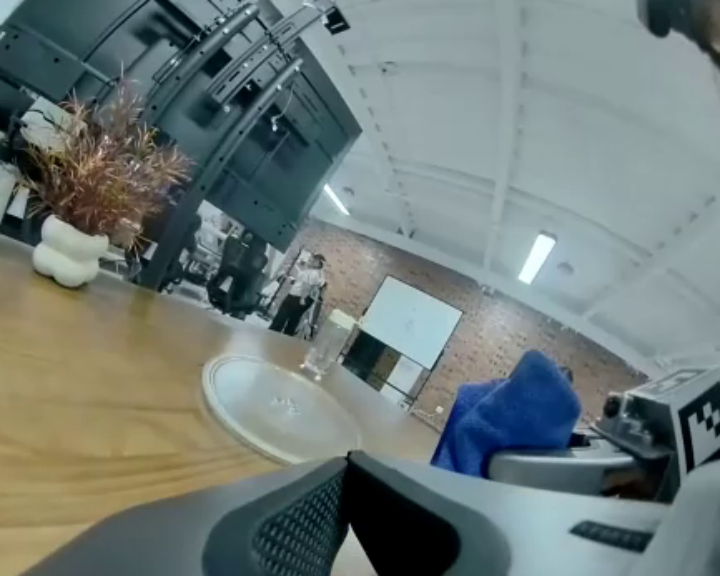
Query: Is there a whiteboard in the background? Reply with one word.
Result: Yes
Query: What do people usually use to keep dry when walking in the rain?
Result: An umbrella or raincoat
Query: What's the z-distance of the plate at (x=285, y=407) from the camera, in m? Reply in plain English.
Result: The distance between the lens and the plate at (x=285, y=407) is 0.32 metres.
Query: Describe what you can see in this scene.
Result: A wooden table holds a round, shallow dish, a clear container and a plant in a white pot, with gripper jaws in the foreground. On the right, a second gripper-like device is by a piece of fabric. Behind the table are the back of a large dark screen or panel, a person standing, a whiteboard and a brick wall under a white ceiling.
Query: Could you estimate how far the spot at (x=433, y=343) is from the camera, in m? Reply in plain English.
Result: The spot at (x=433, y=343) lies at roughly 3.25 metres from the camera.
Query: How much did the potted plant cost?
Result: The photo can't show what the plant cost, so I can't tell.
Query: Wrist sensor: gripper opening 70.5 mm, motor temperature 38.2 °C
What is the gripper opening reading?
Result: 70.5 mm
